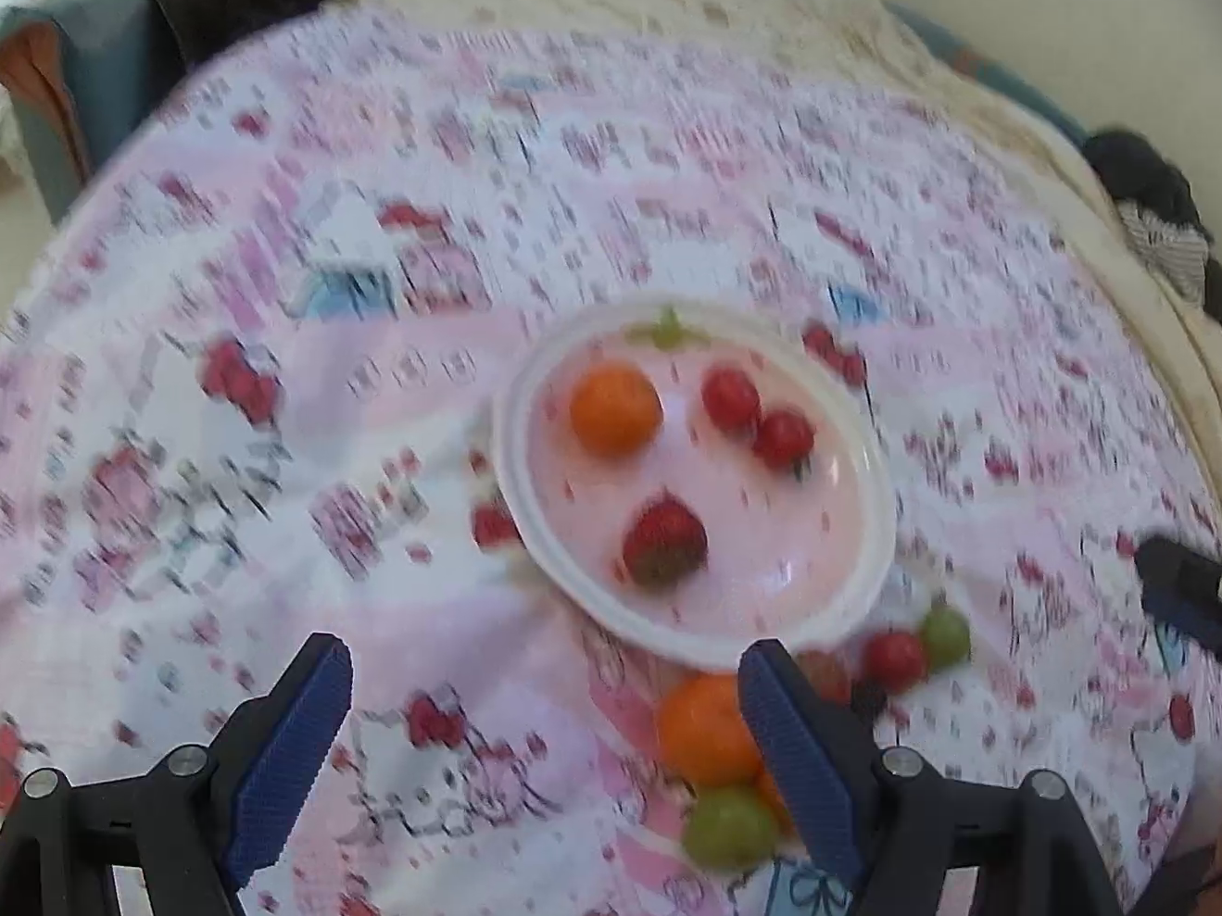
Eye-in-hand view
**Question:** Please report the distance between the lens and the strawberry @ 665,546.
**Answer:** 0.217 m.

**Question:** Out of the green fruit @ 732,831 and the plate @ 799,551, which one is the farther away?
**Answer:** The plate.

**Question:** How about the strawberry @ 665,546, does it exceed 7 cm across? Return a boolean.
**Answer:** False

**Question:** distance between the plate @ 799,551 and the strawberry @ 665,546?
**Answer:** 0.084 m.

